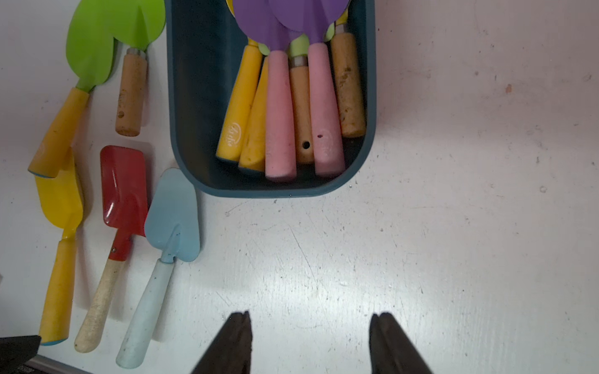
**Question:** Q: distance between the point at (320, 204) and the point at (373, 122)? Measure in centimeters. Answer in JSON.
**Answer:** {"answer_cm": 10.5}

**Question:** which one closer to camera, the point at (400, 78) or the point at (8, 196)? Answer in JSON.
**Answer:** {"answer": "point at (400, 78)"}

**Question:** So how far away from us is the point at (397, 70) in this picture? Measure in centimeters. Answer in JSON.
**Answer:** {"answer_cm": 23.6}

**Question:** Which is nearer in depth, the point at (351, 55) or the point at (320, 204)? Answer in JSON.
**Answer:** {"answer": "point at (351, 55)"}

